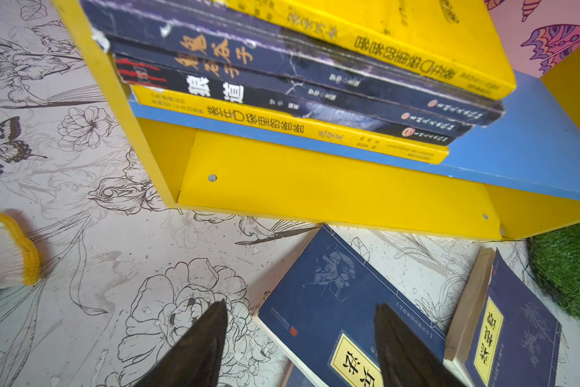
Q1. If a waterline drawn on the image rose steadily from its bottom edge, which of the yellow book seen at x=206, y=107 or the top navy book seen at x=191, y=27 would it reach first?
A: the yellow book B: the top navy book
A1. A

Q2. Turned upside down, would this picture show the top navy book seen at x=191, y=27 on the gripper's right?
A: yes B: no
A2. A

Q3. If a function returns true when its first argument is farther from the camera, does `check(the top navy book seen at x=191, y=27, the yellow book seen at x=206, y=107)` return true?
A: yes B: no
A3. B

